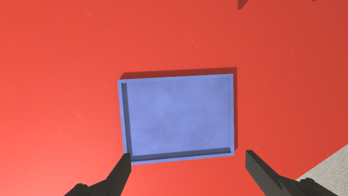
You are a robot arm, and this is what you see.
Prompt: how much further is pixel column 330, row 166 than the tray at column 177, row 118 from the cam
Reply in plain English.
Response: About 107 cm further away.

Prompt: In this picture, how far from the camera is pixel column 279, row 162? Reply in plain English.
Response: Maybe 37 cm.

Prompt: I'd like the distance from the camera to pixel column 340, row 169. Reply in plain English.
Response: Pixel column 340, row 169 sits about 141 cm away.

